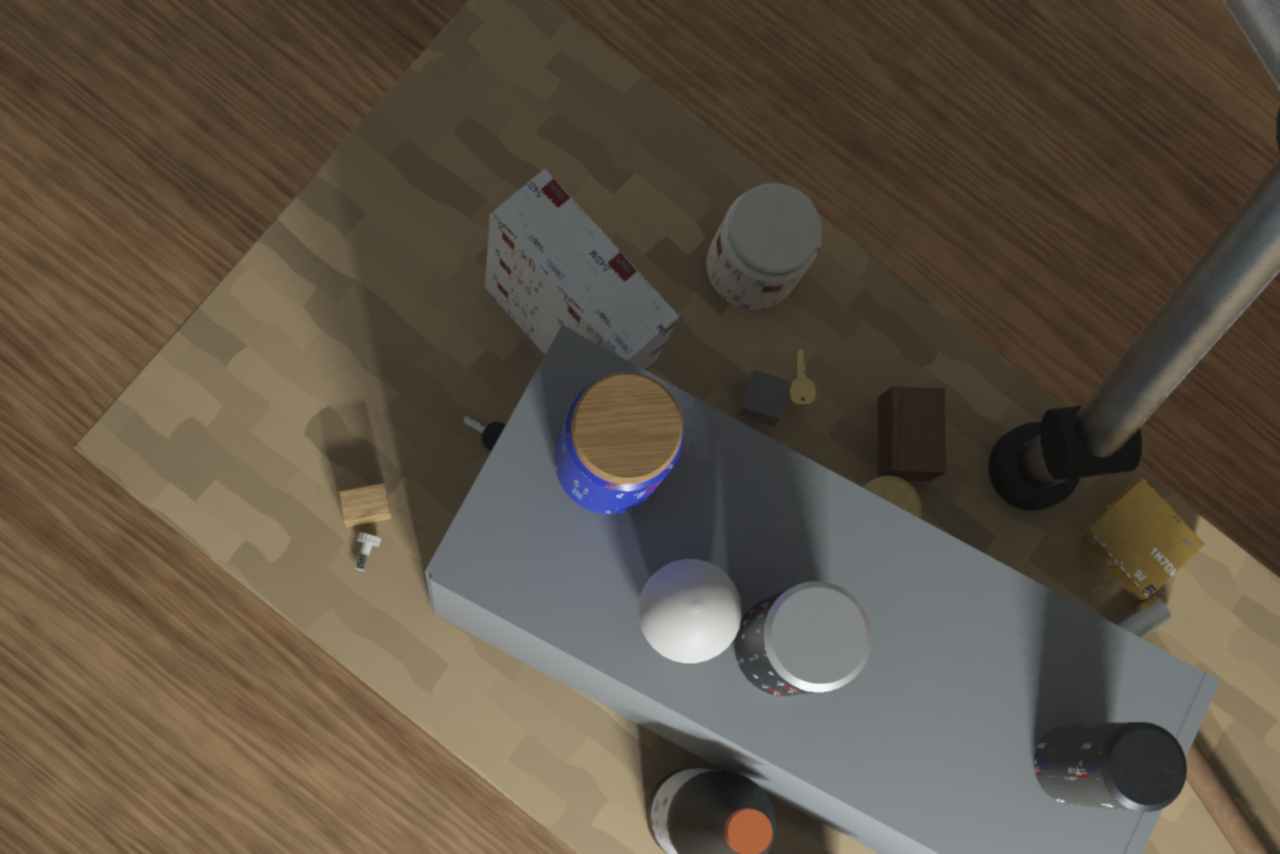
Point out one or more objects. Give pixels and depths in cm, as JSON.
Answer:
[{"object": "box", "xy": [571, 276], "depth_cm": 132.1}]

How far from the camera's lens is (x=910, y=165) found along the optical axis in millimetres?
2249

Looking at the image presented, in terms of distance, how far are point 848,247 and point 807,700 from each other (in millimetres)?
534

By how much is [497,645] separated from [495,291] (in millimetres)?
300

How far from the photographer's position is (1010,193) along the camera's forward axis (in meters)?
2.26

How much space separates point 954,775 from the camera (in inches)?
46.42

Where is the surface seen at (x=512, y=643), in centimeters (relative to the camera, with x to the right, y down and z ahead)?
(-9.6, 16.4, 134.3)

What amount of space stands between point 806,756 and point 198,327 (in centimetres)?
66.4

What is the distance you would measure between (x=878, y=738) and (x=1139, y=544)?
458mm

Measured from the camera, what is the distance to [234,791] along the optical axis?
2.03 m

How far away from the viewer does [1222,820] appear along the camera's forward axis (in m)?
1.51

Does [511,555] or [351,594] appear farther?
[351,594]

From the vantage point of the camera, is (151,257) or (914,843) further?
(151,257)

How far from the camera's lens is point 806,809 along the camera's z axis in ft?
4.69

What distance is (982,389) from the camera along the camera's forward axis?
1572 millimetres

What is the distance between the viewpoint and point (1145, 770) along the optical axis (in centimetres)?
105.7

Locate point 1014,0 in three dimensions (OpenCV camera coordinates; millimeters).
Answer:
(486, -553, 2303)

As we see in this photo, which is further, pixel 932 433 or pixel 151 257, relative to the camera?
pixel 151 257
